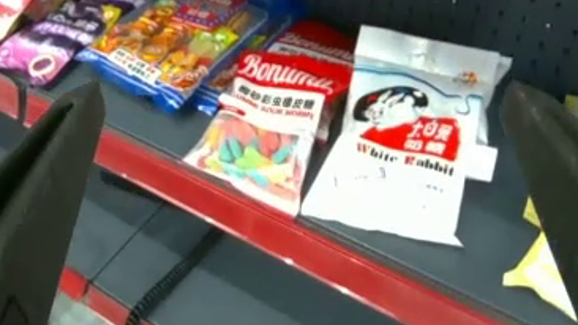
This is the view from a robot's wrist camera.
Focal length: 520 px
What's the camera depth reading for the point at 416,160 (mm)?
Roughly 485 mm from the viewpoint.
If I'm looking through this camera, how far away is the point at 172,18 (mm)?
Depth: 631 mm.
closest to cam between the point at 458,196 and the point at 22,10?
It's the point at 458,196.
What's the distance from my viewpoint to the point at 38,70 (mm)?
It's about 599 mm away.
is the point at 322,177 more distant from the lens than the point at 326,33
No
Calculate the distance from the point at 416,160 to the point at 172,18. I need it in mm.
That's roughly 347 mm.
